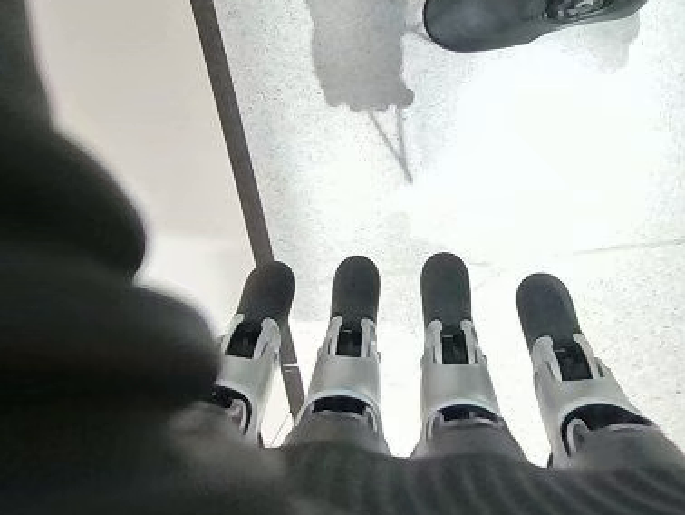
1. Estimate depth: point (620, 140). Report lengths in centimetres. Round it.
46cm.
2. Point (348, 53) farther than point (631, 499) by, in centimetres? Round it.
43cm.
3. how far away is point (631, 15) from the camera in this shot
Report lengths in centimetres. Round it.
44cm.
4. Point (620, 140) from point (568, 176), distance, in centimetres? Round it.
5cm.
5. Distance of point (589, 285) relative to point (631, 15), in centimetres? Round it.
23cm.
